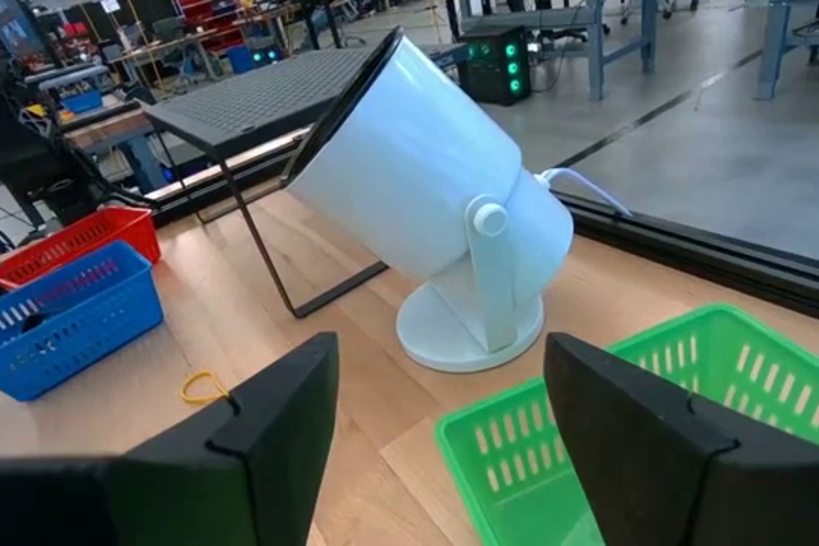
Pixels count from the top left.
Verify: TCP axis passes within 3.2 centimetres of the white cup-like lamp at column 405, row 167. Answer yes or no.
Yes
Range to the blue basket at column 94, row 302?
40.4 centimetres
In this wrist-cam shot, is the green basket at column 728, row 358 right of the fingers? Answer yes or no.
Yes
What is the remaining forward travel for the fingers to reach the white cup-like lamp at column 405, row 167?
14.2 centimetres
side-to-side offset of the blue basket at column 94, row 302 from fingertips
26.5 centimetres left
